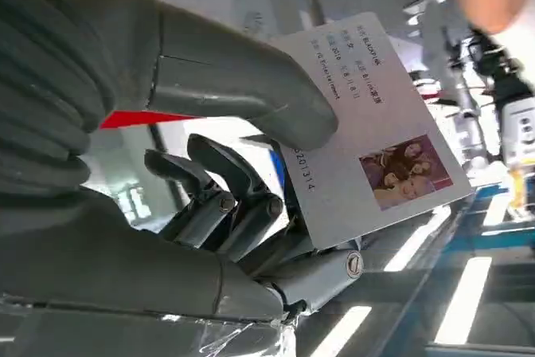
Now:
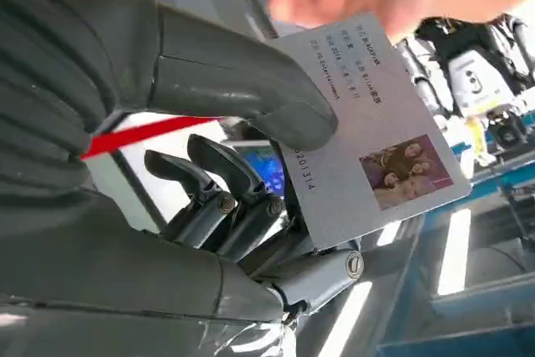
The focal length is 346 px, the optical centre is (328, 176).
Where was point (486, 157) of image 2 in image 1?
[522, 213]
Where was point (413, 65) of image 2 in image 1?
[464, 98]
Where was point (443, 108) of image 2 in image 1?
[486, 151]
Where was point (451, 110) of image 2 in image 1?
[494, 154]
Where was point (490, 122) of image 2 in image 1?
out of view
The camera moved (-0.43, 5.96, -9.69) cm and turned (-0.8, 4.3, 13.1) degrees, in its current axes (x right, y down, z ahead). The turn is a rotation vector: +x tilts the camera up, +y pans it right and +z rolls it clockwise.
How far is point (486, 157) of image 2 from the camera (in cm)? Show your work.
Same point in image 1: (522, 213)
Lens distortion: small
Without the rotation = (522, 213) rotated by (0.8, -4.3, -13.1) degrees = (492, 167)
Parallax in y = 167 - 157 = 10 px
Pixels from centre = 167 - 176 = -9 px
Depth = (focal length * move down - pixels from centre * move ahead) / parallax = (346 * 5.96 - (-9) * (-9.69)) / 10 = (2062.16 - 87.21) / 10 = 1974.95 / 10 = 197.5 cm
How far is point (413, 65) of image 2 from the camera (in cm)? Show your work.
Same point in image 1: (464, 98)
Lens distortion: small
Without the rotation = (464, 98) rotated by (0.8, -4.3, -13.1) degrees = (414, 70)
Parallax in y = 70 - 65 = 5 px, too small to triangulate
Depth by eye: about 208.1 cm
